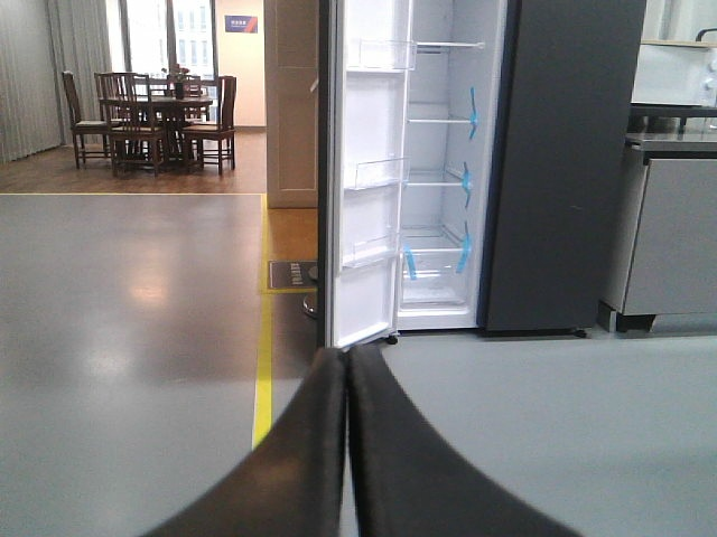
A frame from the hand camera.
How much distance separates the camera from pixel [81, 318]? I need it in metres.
2.4
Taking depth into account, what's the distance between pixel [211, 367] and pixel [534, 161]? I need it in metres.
1.4
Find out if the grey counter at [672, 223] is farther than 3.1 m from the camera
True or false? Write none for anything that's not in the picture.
False.
